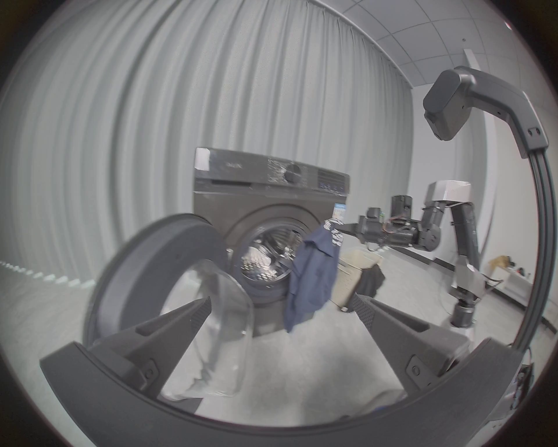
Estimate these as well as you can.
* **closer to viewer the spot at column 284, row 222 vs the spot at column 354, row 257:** The spot at column 284, row 222.
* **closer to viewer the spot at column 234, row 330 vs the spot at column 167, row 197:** The spot at column 234, row 330.
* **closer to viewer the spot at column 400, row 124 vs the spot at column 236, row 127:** The spot at column 236, row 127.
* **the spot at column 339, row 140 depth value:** 115.9 cm.
